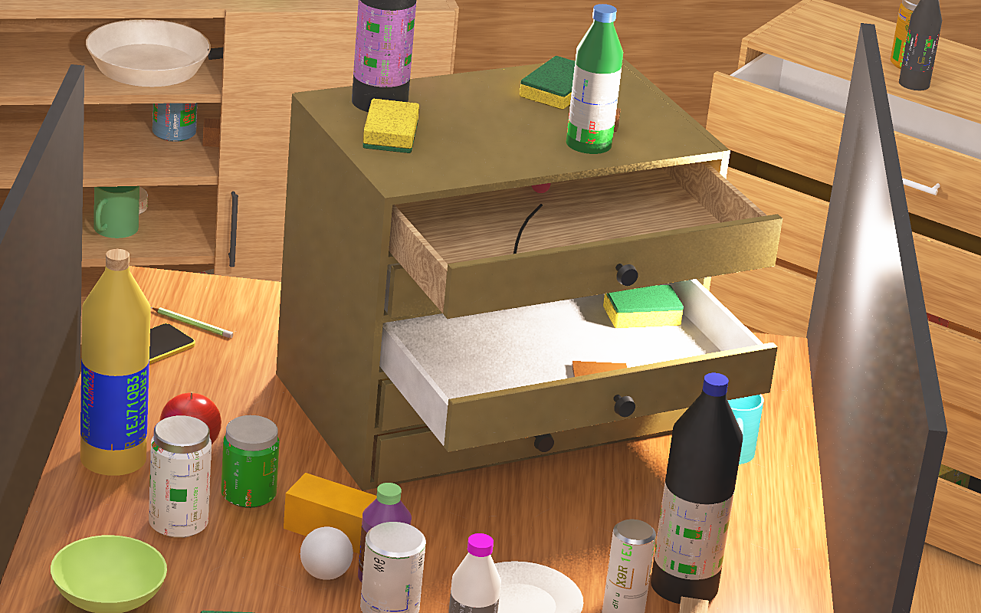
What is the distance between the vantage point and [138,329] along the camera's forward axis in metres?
3.366

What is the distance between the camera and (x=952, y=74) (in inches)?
200.59

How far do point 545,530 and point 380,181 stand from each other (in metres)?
0.519

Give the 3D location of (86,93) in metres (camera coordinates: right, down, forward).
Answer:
(-0.763, -0.402, 4.927)

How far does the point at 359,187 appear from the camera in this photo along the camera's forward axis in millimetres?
3335

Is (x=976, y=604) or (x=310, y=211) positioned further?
(x=976, y=604)

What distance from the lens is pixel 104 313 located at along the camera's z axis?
3347mm

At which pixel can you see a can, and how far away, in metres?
(392, 568), 3.183 metres

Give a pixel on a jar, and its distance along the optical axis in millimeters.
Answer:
(250, 461), 3381 millimeters

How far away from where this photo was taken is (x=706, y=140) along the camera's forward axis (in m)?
3.494

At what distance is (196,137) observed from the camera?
204.86 inches

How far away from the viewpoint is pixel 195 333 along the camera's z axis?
3.798 metres

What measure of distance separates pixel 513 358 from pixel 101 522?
1.902 ft

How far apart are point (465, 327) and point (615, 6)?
2.998 meters

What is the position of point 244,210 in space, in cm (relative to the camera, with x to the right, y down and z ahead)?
(-48.0, -18.8, 509.9)

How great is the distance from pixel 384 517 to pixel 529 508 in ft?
0.976

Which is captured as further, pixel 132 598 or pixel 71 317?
pixel 71 317

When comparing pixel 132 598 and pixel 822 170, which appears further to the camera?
pixel 822 170

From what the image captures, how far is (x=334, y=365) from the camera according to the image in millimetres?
3508
